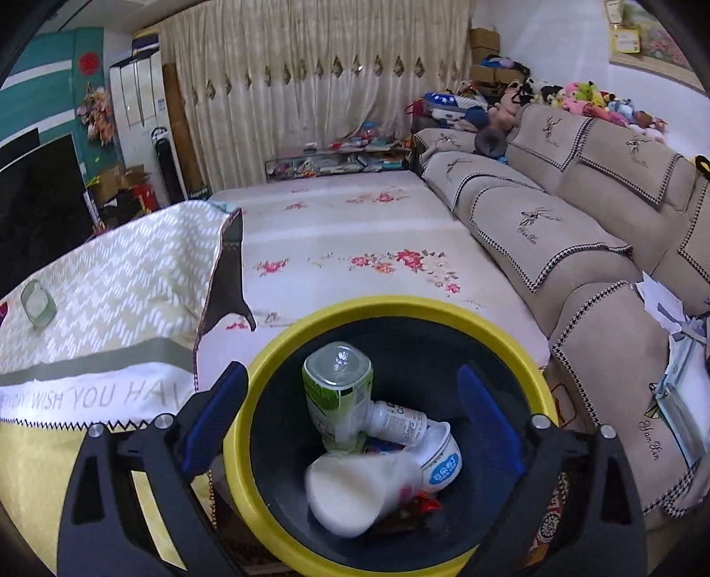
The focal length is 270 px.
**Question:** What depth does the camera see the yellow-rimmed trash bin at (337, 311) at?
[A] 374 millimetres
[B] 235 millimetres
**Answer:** B

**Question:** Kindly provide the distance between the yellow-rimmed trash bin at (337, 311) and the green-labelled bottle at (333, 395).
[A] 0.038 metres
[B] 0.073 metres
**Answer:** B

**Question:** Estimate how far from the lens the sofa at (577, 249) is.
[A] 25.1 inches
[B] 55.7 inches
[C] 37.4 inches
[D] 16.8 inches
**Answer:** A

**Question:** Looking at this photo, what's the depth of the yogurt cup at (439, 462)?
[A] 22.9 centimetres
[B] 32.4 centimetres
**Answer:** A

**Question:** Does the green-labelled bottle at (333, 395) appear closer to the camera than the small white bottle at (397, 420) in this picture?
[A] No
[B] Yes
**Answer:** B

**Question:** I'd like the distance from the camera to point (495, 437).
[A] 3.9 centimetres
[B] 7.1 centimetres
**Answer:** B

